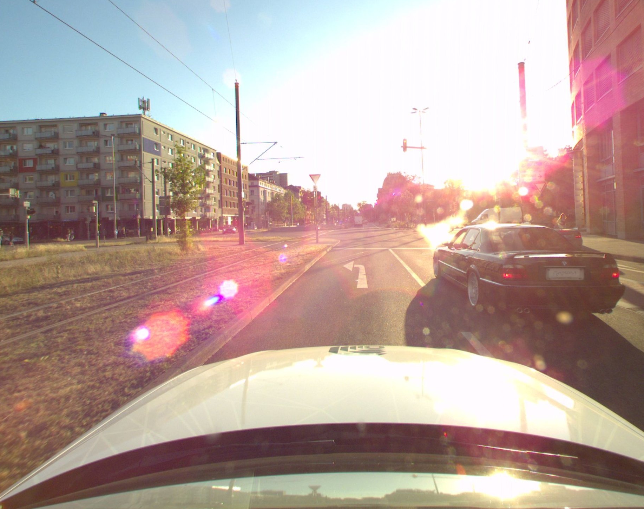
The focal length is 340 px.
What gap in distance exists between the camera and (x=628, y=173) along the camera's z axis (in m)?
16.3

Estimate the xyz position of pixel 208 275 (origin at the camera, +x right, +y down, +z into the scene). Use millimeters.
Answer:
(-3383, 563, 10785)

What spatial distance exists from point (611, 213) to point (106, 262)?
2848 centimetres

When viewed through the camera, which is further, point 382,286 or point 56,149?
point 56,149

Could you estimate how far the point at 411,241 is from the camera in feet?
74.2

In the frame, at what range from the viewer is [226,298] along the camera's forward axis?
21.5 ft

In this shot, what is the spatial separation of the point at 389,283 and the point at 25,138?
260ft

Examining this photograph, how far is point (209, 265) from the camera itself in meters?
13.4

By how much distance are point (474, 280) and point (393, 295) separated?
1.65m

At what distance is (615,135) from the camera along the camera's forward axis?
16.8m

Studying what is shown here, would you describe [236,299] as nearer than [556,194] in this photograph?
Yes

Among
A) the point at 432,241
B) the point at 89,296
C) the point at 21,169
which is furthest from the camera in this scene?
the point at 21,169

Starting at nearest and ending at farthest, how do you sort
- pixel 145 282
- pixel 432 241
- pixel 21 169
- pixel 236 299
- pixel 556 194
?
pixel 236 299, pixel 145 282, pixel 432 241, pixel 556 194, pixel 21 169

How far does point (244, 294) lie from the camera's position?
6799mm

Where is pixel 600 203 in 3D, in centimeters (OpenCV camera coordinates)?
(1887, -332, 2120)

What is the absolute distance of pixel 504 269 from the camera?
456cm

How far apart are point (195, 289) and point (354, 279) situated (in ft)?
12.0

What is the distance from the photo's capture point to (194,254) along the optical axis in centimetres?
1824

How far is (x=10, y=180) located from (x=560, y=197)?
336 ft

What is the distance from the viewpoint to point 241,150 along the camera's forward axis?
2371 cm

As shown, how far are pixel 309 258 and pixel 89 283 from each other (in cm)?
652

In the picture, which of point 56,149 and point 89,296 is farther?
point 56,149

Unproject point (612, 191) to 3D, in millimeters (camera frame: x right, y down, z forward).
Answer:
(19502, -4110, 20790)
